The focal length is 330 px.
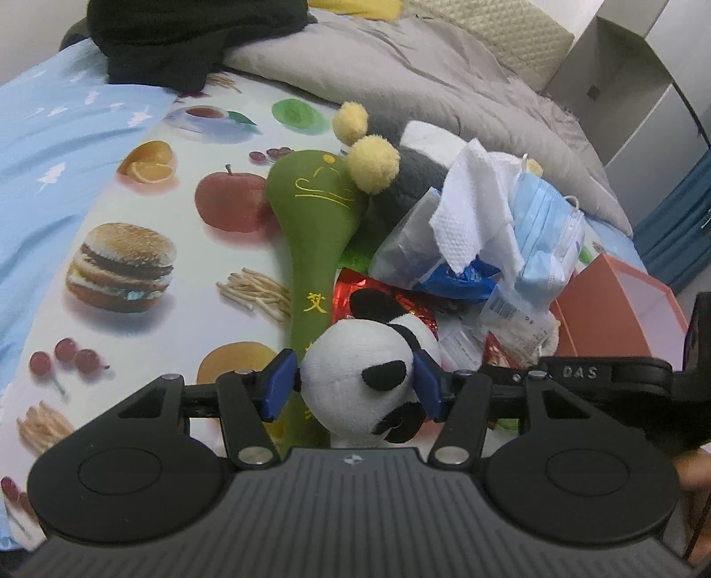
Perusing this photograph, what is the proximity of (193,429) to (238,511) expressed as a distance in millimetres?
170

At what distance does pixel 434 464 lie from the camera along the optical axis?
5.9 cm

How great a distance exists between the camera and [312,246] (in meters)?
0.259

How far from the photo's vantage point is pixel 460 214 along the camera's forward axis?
0.256 m

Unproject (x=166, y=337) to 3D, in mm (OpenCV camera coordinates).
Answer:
(-134, 41, 208)

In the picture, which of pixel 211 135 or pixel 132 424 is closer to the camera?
pixel 132 424

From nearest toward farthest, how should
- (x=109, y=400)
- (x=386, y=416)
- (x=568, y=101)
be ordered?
(x=386, y=416) < (x=109, y=400) < (x=568, y=101)

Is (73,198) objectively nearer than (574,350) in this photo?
Yes

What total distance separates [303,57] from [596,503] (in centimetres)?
60.2

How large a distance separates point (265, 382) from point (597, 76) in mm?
2438

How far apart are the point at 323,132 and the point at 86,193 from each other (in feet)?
1.046

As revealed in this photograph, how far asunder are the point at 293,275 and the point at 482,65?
103.1cm

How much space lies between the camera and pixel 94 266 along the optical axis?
20.9 centimetres

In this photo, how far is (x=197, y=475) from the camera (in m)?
0.050

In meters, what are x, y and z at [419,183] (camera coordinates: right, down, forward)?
(0.054, -0.081, 0.270)

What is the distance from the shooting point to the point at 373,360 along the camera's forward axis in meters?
0.127

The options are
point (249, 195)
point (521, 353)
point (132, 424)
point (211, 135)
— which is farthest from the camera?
point (211, 135)

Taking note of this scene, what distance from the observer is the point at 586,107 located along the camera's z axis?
1583mm

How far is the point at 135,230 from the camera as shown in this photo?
0.800 ft

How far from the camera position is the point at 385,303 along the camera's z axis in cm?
20.6

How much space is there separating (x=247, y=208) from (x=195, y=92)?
252mm

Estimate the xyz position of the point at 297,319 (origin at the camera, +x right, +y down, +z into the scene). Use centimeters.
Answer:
(-3.9, 2.8, 22.6)

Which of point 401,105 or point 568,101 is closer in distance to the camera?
point 401,105
